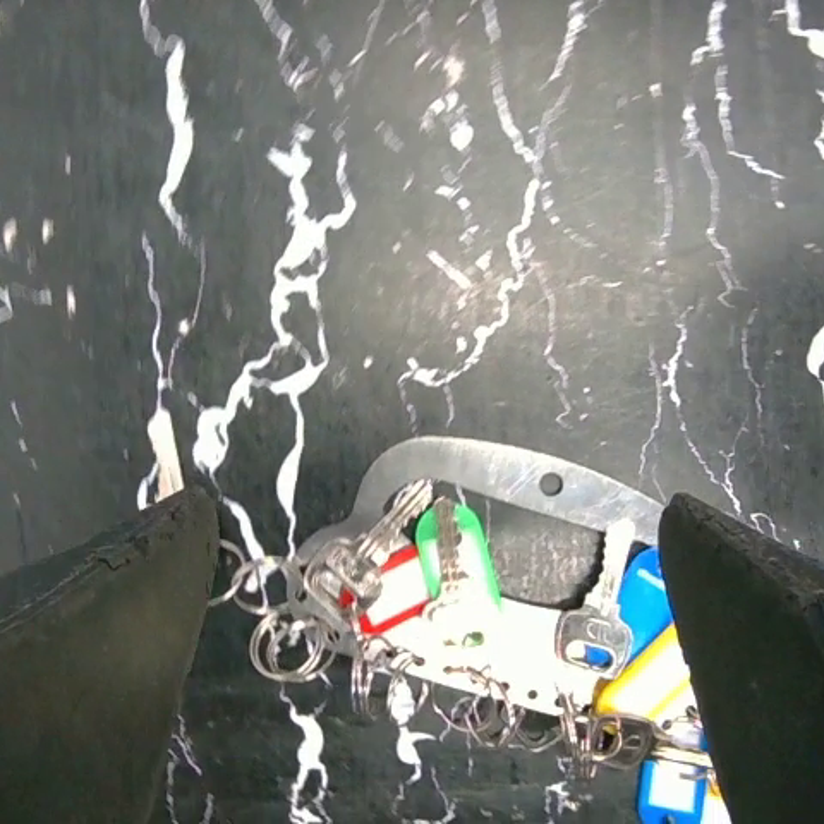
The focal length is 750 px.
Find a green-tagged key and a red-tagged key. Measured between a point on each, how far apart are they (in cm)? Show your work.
Green-tagged key: pixel (452, 545), depth ≈ 24.6 cm
Red-tagged key: pixel (402, 599), depth ≈ 24.7 cm
Difference across the image ≈ 2.5 cm
Depth difference = 24.7 - 24.6 = 0.1 cm
Total distance = √(difference across the image² + depth difference²) = √(2.5² + 0.1²) = 2.5 cm
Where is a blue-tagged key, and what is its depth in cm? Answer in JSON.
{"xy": [644, 608], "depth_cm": 25.0}
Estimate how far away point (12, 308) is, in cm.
24.0
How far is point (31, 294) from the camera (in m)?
0.240
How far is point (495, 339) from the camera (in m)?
0.252
